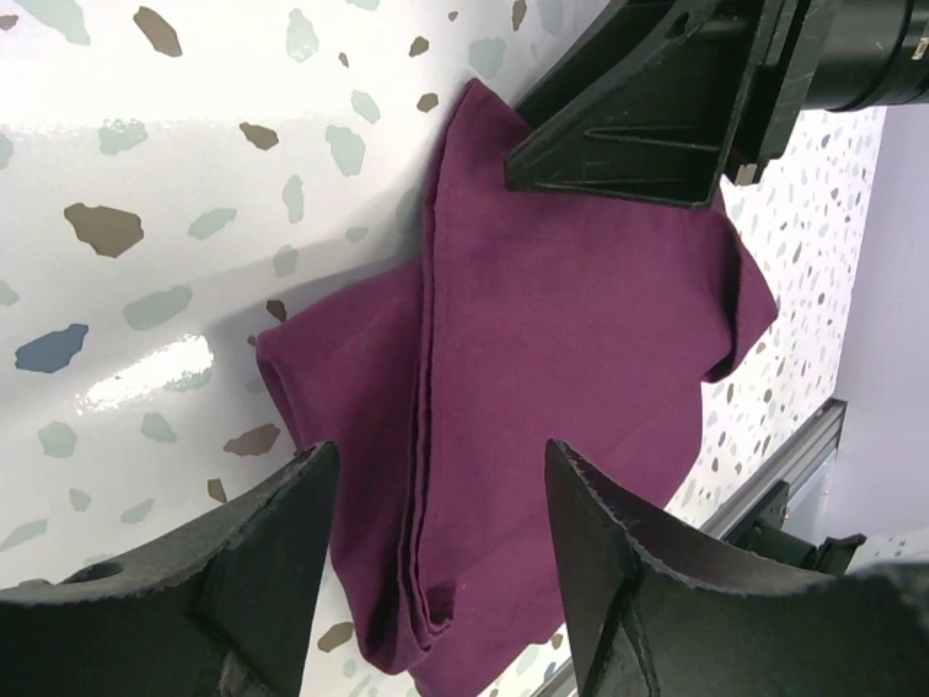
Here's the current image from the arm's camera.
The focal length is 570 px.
By how much should the gripper move forward to bring its tips level with the purple cloth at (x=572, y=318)? In inches, please. No need to be exact. Format: JSON
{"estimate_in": 4}
Can you confirm the jaws are lined up with the purple cloth to within 2 in? Format: JSON
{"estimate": false}
